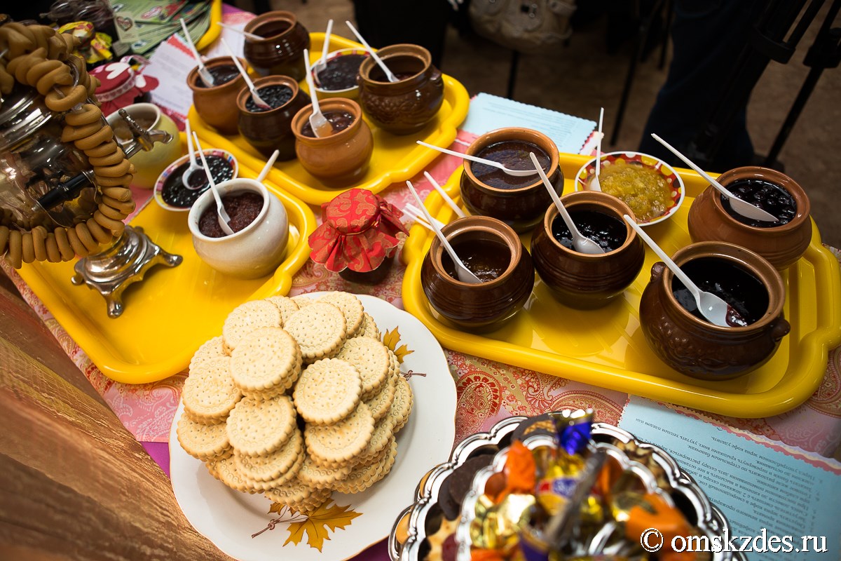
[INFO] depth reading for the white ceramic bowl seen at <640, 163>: 710 mm.
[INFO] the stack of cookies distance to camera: 523 mm.
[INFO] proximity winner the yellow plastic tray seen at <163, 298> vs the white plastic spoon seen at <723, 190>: The white plastic spoon.
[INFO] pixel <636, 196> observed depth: 675 mm.
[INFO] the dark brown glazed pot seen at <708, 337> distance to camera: 525 mm.
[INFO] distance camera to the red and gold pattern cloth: 645 mm.
